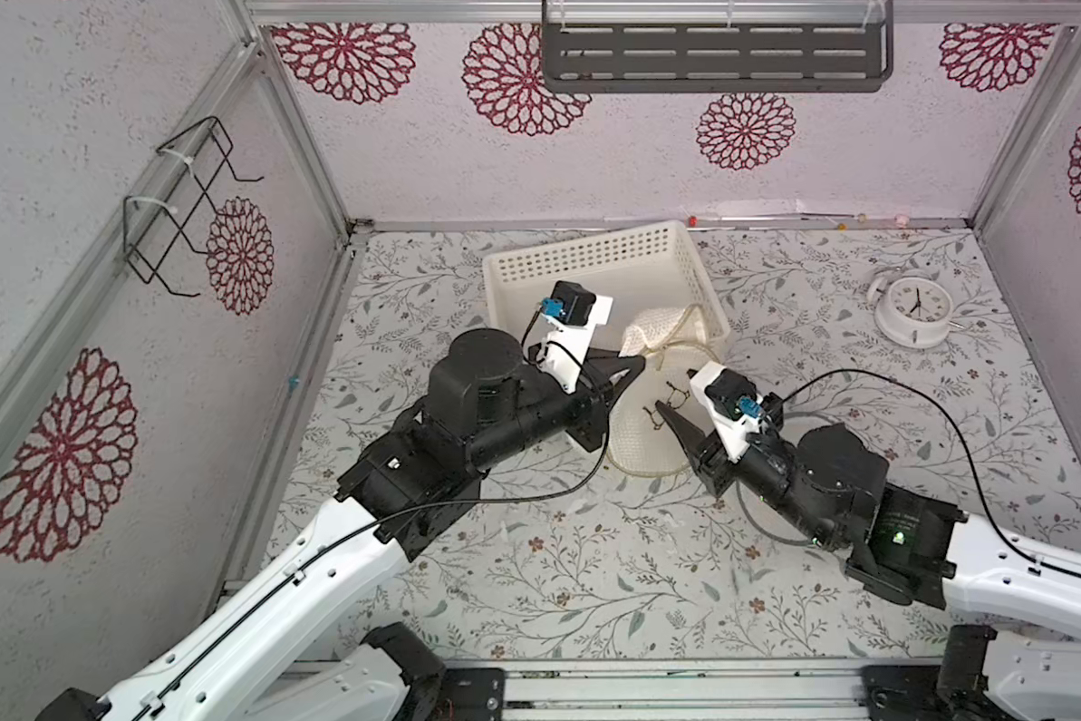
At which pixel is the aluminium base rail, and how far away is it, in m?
(780, 706), 0.764 m
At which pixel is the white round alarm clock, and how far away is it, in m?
(912, 312), 1.059 m
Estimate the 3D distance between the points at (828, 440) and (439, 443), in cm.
30.8
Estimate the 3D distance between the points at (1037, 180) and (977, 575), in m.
0.845
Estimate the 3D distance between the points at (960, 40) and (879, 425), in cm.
59.3
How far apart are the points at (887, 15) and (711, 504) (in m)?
0.704
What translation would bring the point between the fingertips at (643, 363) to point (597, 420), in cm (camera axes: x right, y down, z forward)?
-4.2, 4.0, -9.1
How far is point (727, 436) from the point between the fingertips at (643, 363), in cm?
12.5
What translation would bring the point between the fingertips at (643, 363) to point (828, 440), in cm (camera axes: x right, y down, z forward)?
14.3, 4.5, -14.7
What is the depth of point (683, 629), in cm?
80.9
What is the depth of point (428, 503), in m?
0.490
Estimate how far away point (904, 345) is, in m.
1.058
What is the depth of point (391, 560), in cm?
48.2
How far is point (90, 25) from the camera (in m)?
0.697
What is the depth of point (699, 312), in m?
0.730
